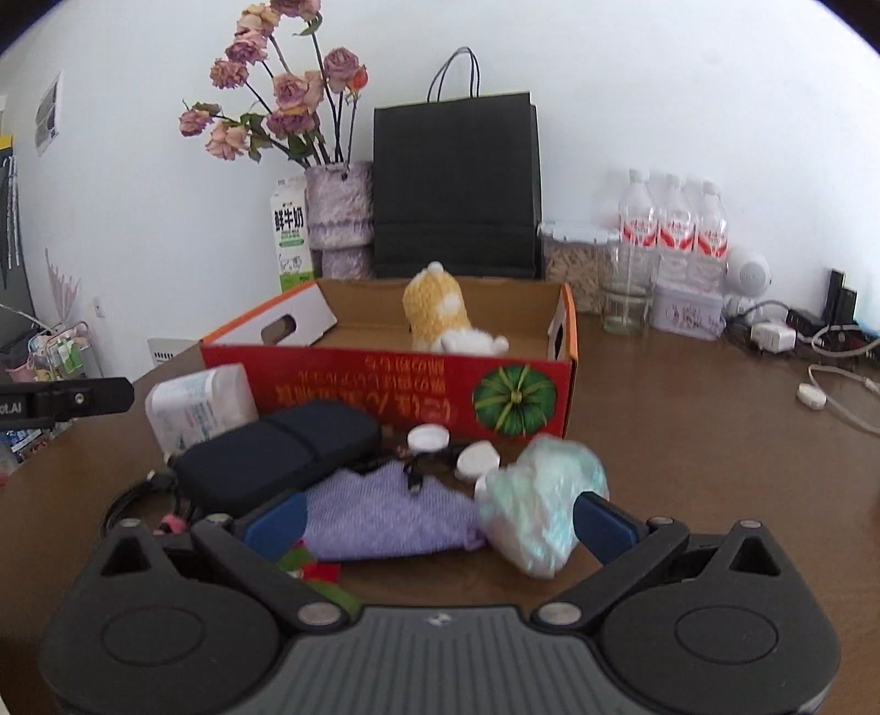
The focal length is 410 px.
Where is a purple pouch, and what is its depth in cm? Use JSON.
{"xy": [358, 517], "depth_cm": 21.0}
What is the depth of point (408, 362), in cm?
28.5
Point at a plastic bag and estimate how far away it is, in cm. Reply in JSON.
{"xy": [523, 500], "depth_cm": 18.1}
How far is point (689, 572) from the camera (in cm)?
7.4
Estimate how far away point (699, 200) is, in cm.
49.4
